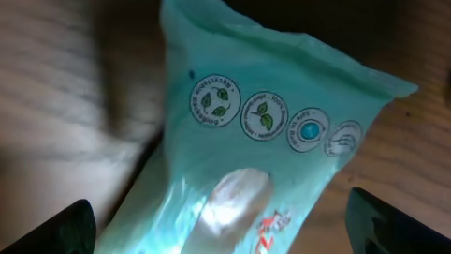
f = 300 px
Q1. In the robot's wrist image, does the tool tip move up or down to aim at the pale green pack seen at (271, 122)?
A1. up

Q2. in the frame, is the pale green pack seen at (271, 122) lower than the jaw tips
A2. no

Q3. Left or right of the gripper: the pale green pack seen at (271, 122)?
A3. right

